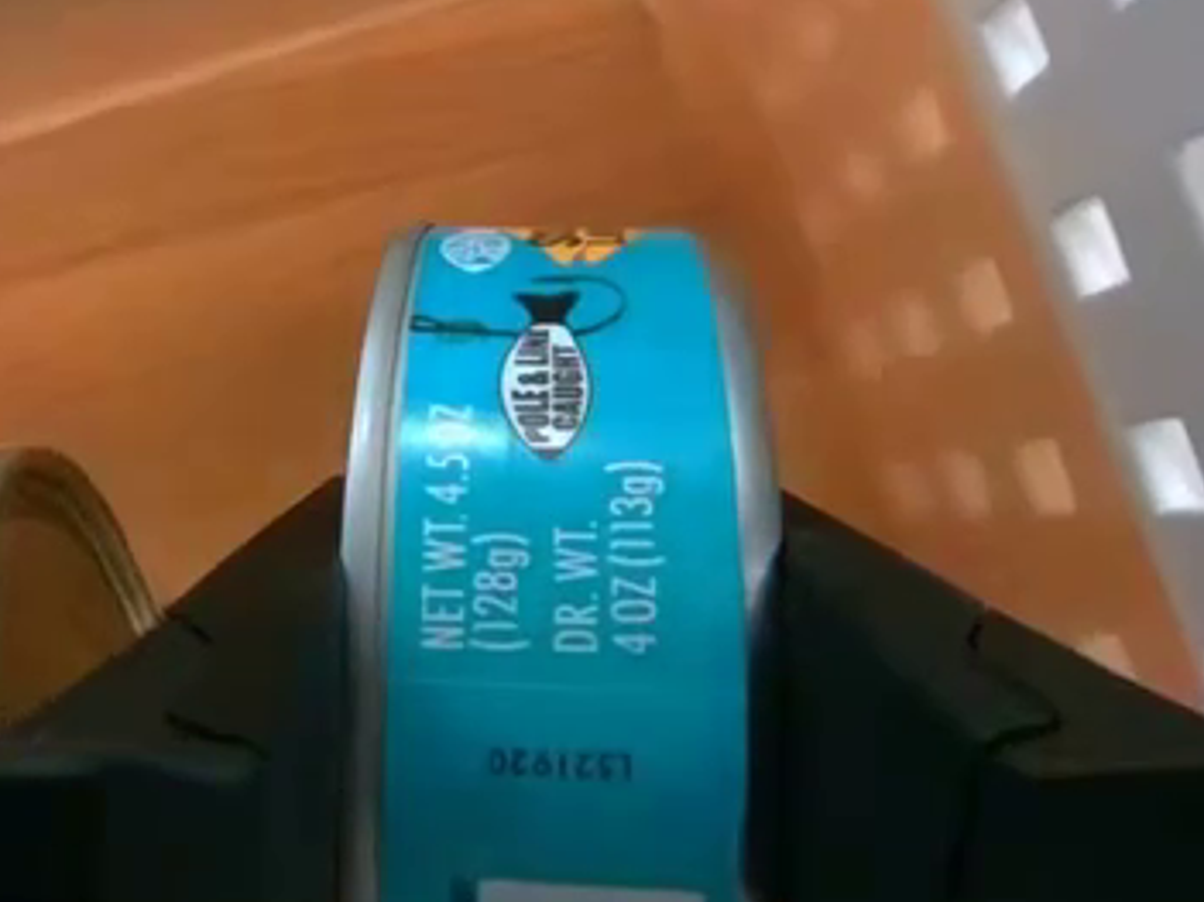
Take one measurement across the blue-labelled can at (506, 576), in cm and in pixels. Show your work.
Actual size: about 3.2 cm
Edge pixels: (348, 576), (763, 576)
Size in pixels = 763 - 348 = 415 px
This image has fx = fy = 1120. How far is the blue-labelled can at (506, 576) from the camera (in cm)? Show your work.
Depth = focal length * actual size / size in pixels = 1120 * 3.2 / 415 = 8.6 cm
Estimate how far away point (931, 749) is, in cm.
6.4
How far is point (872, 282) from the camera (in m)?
0.152
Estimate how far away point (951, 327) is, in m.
0.135
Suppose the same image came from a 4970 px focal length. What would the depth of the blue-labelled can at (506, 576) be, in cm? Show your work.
Depth = focal length * actual size / size in pixels = 4970 * 3.2 / 415 = 38.3 cm
